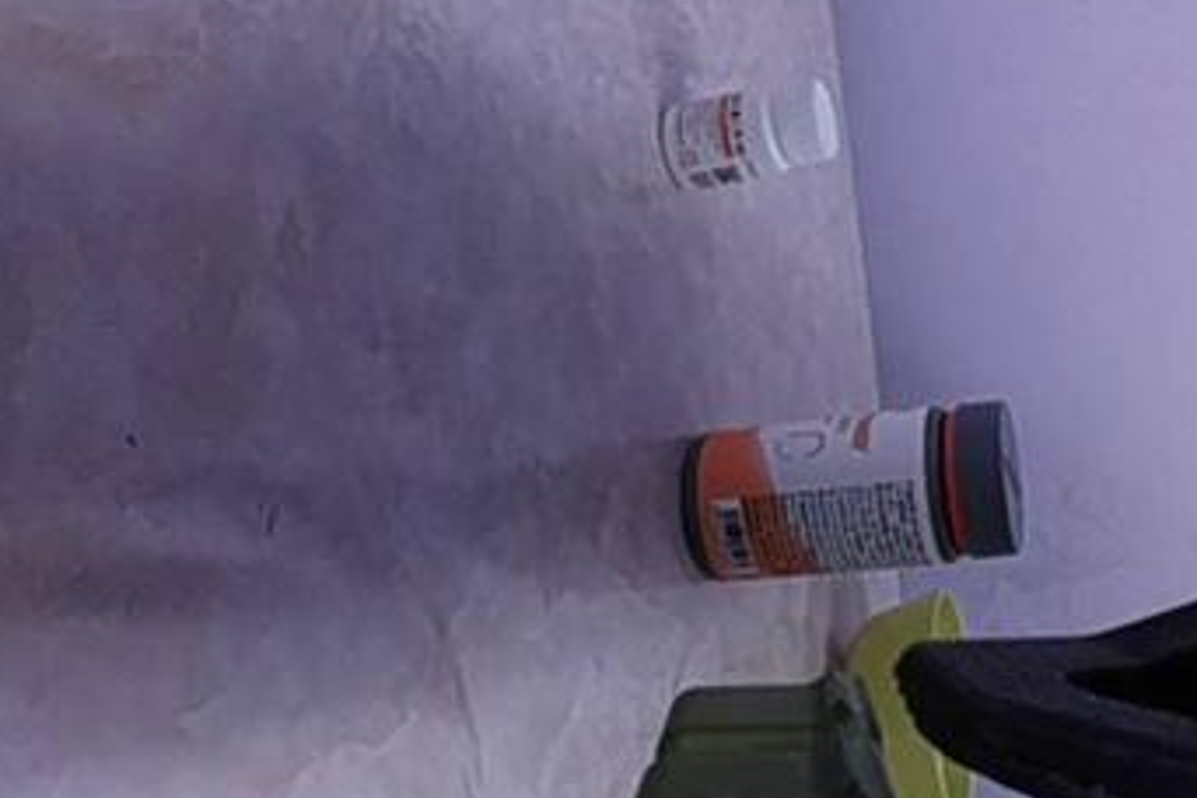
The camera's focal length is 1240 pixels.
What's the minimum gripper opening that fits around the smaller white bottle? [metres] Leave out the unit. 0.032
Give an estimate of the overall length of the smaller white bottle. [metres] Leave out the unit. 0.065
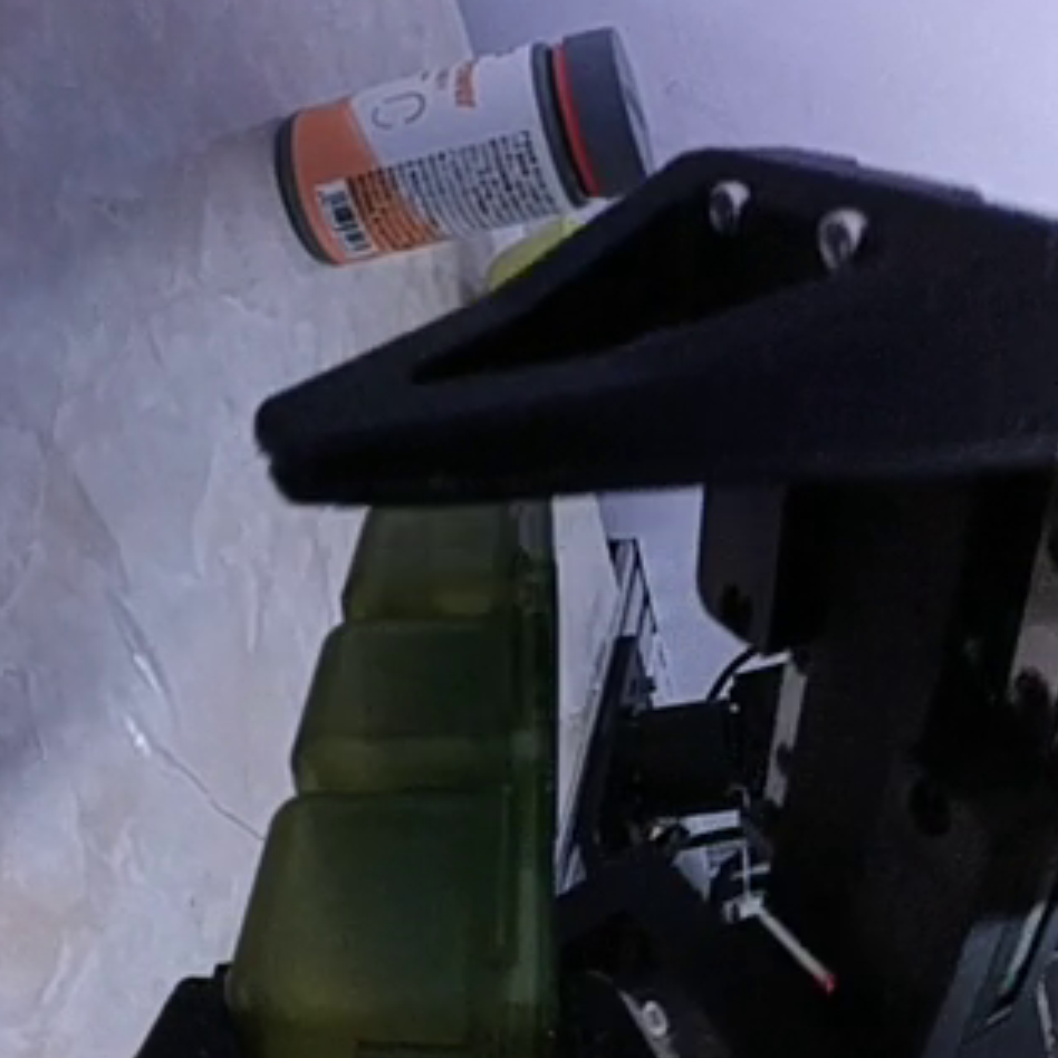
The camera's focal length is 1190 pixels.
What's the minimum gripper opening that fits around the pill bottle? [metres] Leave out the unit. 0.048
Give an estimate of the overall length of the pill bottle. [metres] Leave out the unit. 0.109
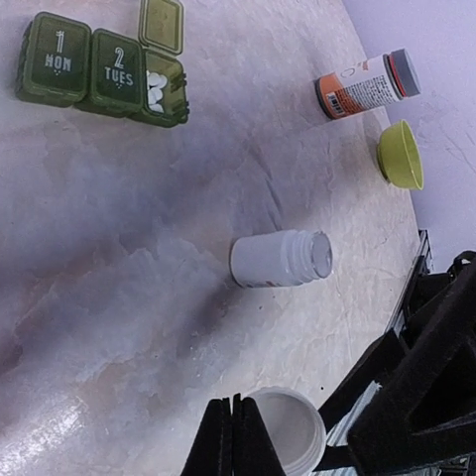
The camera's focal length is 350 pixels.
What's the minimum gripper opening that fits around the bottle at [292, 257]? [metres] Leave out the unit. 0.031
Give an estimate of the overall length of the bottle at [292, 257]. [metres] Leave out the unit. 0.060
